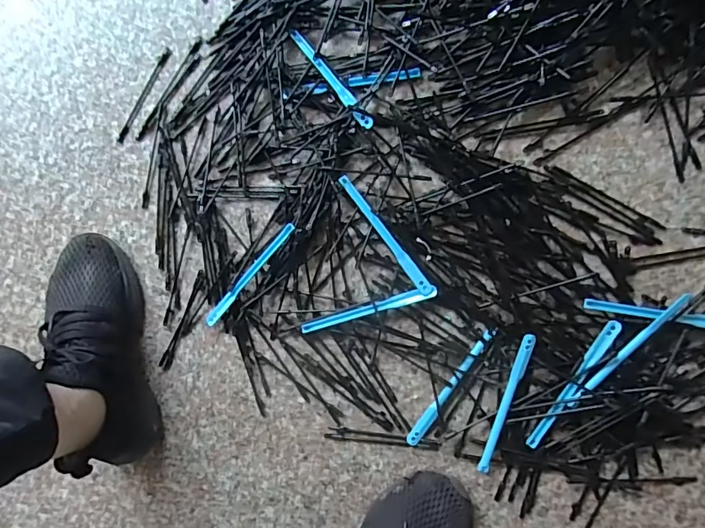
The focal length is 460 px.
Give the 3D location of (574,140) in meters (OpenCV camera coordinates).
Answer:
(0.211, -0.118, 0.436)

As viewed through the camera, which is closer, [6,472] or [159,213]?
[6,472]

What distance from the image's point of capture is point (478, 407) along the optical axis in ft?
1.513

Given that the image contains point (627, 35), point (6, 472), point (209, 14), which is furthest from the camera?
point (209, 14)

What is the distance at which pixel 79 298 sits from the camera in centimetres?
47.3

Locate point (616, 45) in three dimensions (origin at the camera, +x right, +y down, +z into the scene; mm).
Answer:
(242, -201, 420)

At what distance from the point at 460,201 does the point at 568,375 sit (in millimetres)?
194

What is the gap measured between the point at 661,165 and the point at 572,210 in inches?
3.56

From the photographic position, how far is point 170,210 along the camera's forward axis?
50.3cm

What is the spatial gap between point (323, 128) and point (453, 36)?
15.2cm

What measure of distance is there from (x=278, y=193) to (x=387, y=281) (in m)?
0.148

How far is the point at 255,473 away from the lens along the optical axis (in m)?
0.504

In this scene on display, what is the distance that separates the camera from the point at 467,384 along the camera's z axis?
18.26 inches

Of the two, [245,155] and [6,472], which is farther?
[245,155]

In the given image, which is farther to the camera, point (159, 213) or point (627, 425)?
point (159, 213)

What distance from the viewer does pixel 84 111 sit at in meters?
0.516

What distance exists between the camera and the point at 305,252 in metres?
0.472

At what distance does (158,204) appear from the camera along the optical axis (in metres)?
0.506

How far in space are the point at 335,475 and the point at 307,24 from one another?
1.543ft

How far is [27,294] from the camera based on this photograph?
53.9 cm

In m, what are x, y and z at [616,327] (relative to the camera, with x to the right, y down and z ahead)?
(0.241, 0.058, 0.417)

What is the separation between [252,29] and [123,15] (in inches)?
6.11

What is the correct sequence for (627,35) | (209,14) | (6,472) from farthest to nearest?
(209,14) > (627,35) > (6,472)
